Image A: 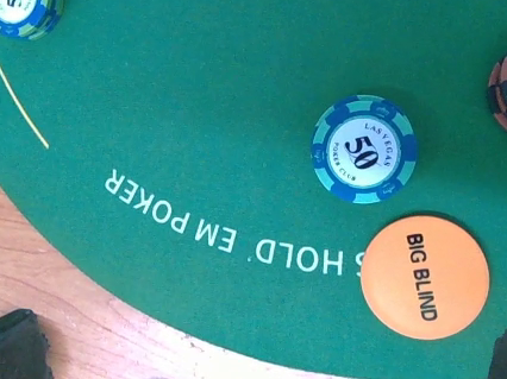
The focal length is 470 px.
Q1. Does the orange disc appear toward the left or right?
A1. right

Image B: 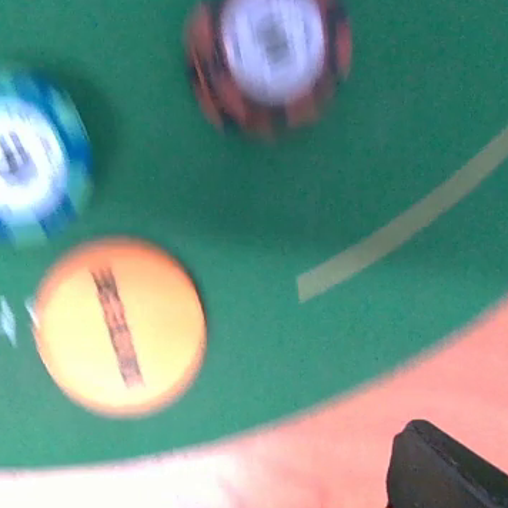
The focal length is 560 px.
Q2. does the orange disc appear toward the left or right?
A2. left

